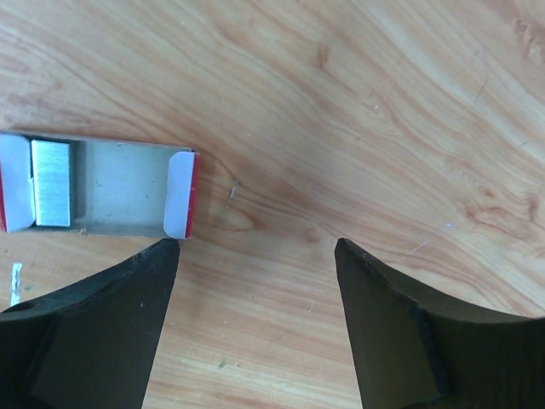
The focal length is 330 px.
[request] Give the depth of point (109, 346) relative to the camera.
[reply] 8.7 cm or so.
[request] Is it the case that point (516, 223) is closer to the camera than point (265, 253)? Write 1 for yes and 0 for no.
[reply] 0
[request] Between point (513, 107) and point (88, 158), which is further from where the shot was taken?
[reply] Point (513, 107) lies farther out.
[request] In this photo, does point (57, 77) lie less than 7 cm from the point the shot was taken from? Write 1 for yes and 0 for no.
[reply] 0
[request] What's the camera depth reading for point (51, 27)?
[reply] Maybe 11.5 cm.
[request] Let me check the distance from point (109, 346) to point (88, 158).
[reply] 7.6 cm
